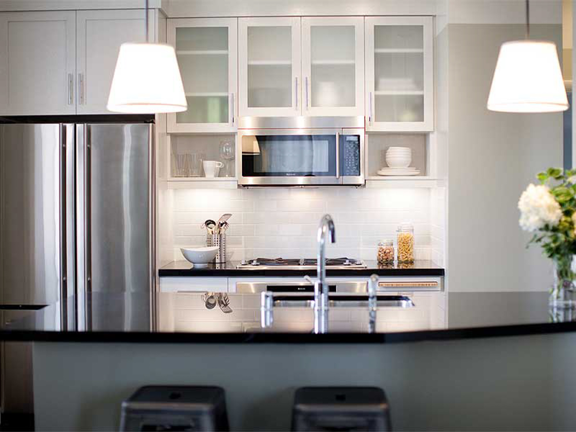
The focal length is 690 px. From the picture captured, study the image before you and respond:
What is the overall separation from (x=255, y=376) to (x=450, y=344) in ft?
2.37

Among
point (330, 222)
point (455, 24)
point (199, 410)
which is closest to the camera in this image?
point (199, 410)

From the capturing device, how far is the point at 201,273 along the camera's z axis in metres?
4.37

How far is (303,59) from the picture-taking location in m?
4.62

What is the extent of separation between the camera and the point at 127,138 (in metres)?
4.27

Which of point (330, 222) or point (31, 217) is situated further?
point (31, 217)

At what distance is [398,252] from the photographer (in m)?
4.78

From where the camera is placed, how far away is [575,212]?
2.62 m

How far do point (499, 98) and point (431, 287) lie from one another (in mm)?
2011

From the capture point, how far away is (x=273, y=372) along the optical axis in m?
2.50

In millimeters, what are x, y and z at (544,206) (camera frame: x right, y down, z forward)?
(945, -37, 2531)

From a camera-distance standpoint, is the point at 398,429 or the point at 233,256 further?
the point at 233,256

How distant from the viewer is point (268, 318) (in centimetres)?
258

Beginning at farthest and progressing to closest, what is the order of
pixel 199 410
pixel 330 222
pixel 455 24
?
pixel 455 24 > pixel 330 222 > pixel 199 410

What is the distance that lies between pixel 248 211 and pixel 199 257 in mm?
612

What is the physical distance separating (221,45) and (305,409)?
308 centimetres

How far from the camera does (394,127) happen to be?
181 inches

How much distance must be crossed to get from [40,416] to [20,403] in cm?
194

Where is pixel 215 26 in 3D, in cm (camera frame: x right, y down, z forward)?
(-49, -128, 464)

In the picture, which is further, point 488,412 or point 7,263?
point 7,263

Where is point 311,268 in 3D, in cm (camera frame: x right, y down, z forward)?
(15, 33, 439)

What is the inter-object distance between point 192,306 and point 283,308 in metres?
0.38

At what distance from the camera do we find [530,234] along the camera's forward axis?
4.26m
